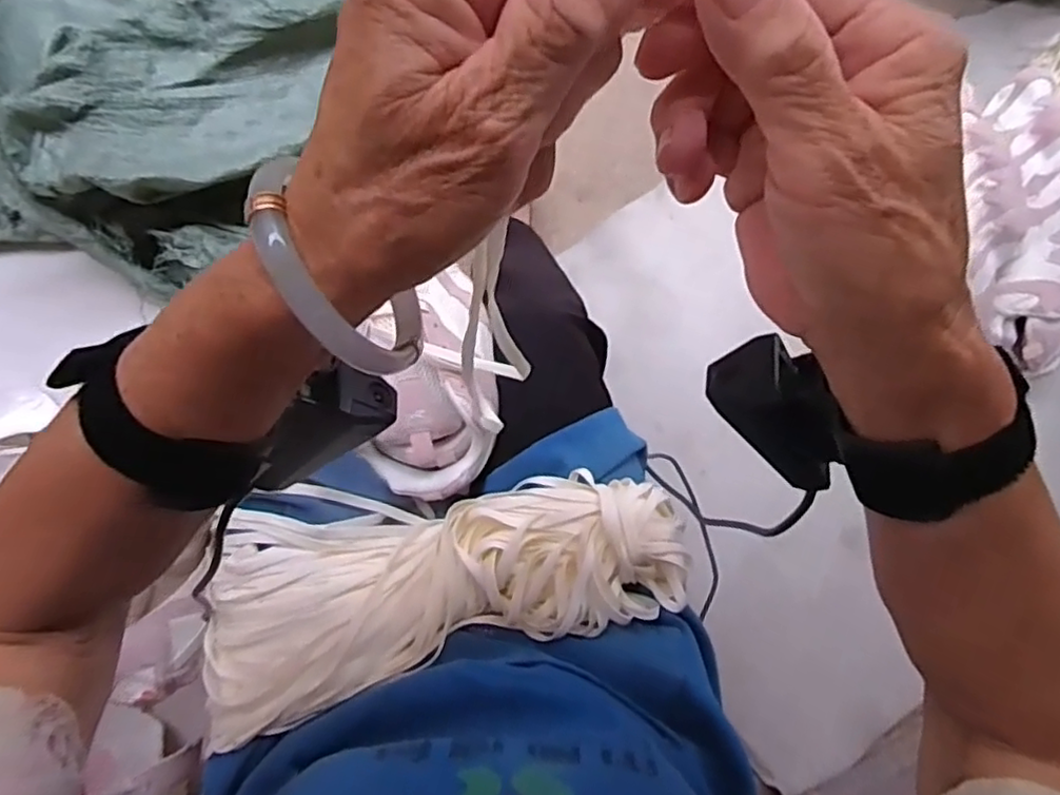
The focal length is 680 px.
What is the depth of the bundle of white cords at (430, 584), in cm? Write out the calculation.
Edge pixels: (201, 673), (682, 523)
Real size ≈ 37.2 cm
Size in pixels = √((682 − 201)² + (673 − 523)²) = 504 px
Depth = focal length × real size / size in pixels = 680 × 37.2 / 504 = 50.2 cm
